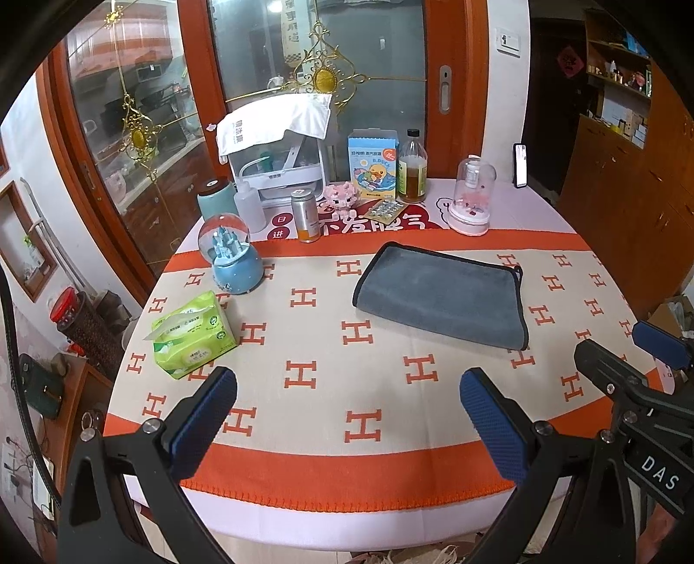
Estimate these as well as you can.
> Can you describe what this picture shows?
Dark gripper jaws reach over a table with an orange and cream cloth, holding a folded grey cloth, a tissue pack, a snow globe and various bottles and boxes, with glass sliding doors behind.
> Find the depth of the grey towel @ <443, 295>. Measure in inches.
roughly 17.4 inches
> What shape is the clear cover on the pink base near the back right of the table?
A tall dome
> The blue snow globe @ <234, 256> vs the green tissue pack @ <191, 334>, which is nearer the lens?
the green tissue pack
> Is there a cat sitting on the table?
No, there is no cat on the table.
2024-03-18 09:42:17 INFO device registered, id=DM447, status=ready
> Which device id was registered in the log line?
The registered device id is DM447.
